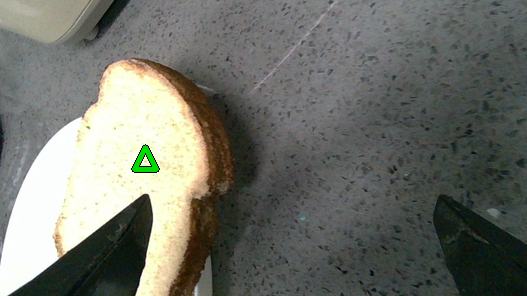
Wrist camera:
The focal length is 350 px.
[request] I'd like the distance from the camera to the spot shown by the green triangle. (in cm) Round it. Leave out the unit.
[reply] 15
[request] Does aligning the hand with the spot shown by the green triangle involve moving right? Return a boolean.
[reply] false
